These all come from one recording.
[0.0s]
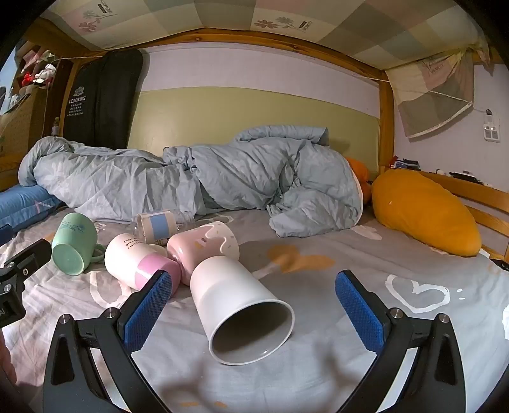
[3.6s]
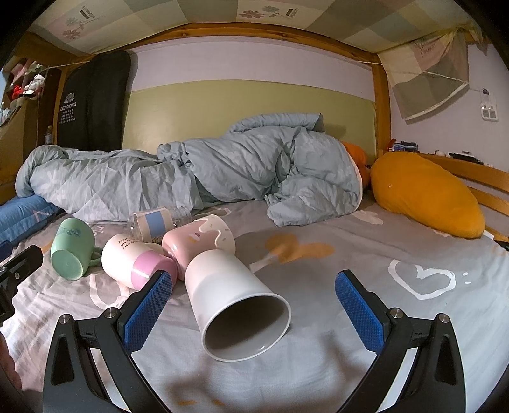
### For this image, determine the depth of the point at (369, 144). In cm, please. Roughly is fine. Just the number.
101

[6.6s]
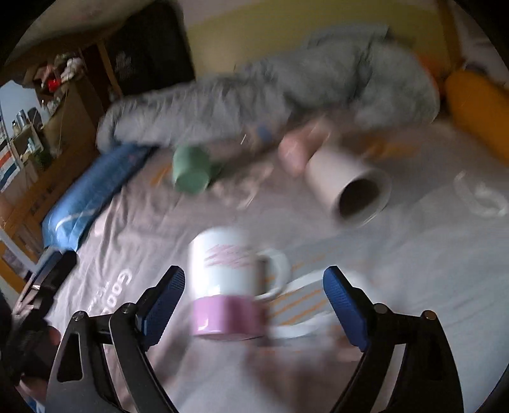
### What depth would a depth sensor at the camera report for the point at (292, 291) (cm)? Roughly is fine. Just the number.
20

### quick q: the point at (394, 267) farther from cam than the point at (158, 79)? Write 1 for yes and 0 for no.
0

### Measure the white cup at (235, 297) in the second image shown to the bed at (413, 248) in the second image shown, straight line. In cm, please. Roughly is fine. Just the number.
41

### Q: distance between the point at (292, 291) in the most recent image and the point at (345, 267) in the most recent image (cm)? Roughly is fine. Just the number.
7

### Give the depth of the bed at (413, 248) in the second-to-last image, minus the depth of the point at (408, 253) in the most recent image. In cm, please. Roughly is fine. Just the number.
14

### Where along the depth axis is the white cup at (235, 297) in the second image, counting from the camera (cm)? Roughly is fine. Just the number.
14

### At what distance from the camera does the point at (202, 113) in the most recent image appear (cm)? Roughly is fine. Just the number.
56

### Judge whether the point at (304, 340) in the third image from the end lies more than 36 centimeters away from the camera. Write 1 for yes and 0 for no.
0

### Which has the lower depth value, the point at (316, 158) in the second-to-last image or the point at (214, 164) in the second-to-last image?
point at (214, 164) in the second-to-last image

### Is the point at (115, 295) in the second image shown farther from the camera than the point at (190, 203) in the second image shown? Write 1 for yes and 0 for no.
0

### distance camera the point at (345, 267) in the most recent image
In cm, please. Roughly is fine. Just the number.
20

